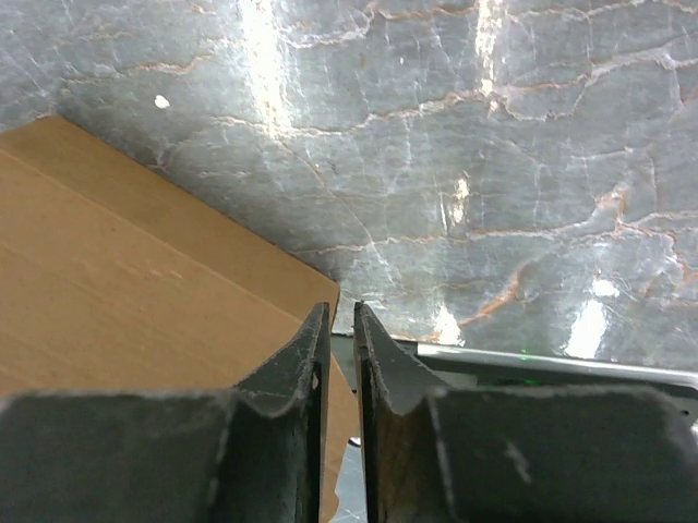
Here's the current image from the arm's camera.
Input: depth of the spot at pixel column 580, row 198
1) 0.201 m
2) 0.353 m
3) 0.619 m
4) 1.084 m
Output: 1) 0.201 m
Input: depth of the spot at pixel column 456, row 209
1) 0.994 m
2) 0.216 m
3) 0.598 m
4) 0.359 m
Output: 2) 0.216 m
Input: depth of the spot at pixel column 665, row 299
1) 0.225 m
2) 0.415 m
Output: 1) 0.225 m
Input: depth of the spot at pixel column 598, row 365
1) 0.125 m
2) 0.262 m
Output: 2) 0.262 m
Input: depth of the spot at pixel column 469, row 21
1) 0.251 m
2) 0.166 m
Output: 2) 0.166 m
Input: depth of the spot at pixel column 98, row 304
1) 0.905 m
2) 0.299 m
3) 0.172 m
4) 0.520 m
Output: 3) 0.172 m
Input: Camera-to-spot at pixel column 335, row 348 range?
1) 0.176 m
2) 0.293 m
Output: 2) 0.293 m
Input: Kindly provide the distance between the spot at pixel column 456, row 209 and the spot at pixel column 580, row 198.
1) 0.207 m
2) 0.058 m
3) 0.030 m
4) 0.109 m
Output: 2) 0.058 m
